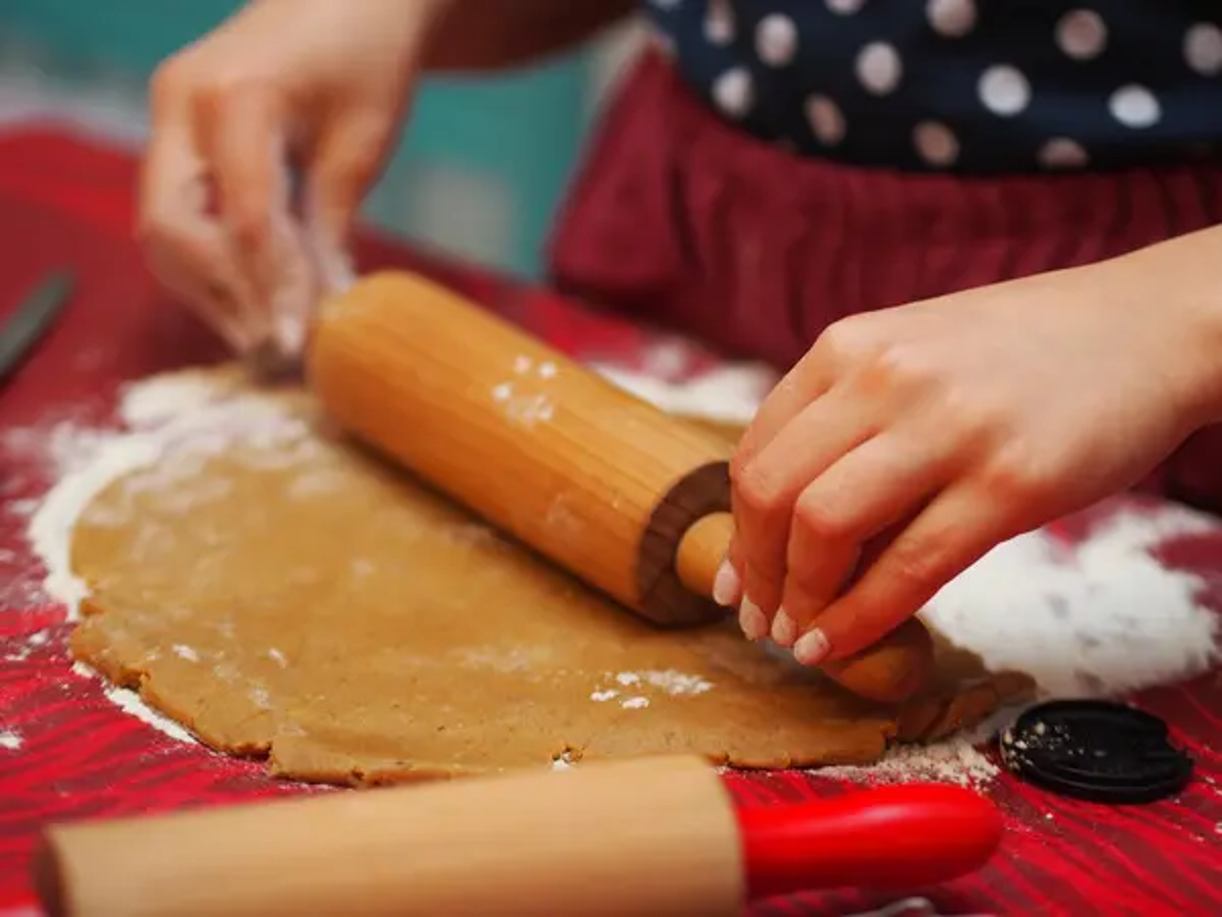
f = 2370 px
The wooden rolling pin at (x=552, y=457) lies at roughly 73.2 cm from the camera.
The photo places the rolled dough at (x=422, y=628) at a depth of 70.2 cm.
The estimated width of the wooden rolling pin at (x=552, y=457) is 5.6 cm.
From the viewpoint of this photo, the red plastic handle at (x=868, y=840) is 54.5 cm away.
